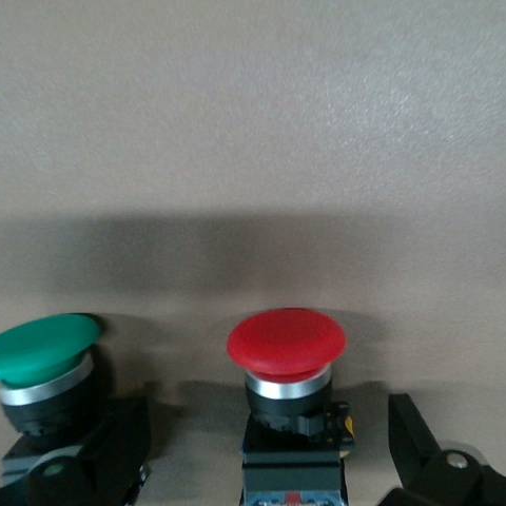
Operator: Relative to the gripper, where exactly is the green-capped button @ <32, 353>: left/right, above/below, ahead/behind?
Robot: left: 7.6 cm, up: 3.1 cm and back: 2.7 cm
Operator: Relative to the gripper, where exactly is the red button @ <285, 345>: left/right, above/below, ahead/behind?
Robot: right: 0.7 cm, up: 3.4 cm and back: 2.9 cm
